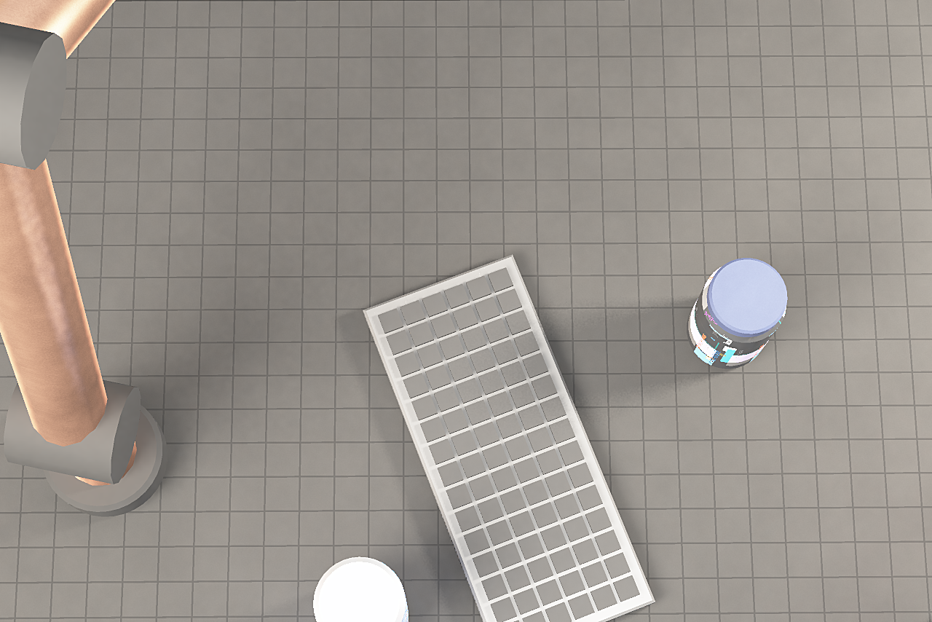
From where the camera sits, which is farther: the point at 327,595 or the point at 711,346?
the point at 711,346

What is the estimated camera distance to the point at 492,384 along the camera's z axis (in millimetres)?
1439

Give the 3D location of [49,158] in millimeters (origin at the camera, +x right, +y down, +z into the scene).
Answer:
(-345, -127, 1500)

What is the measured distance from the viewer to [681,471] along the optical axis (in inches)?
56.72

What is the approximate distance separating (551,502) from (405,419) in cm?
13.3

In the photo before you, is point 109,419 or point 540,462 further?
point 540,462

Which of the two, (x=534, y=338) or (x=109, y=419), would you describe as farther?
(x=534, y=338)

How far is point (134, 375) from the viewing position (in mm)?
1455

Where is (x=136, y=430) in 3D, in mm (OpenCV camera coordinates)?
(-243, 88, 1330)

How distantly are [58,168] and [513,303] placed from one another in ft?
1.295

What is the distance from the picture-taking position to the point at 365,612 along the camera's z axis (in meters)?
1.289

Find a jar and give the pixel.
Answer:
[737, 313]

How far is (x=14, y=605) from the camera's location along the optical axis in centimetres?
140.8

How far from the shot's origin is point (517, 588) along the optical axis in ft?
4.590

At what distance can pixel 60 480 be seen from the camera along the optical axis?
1.397 meters

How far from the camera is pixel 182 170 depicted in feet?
4.916

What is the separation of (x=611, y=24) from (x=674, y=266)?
21.9cm

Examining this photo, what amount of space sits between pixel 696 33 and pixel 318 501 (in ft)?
1.665
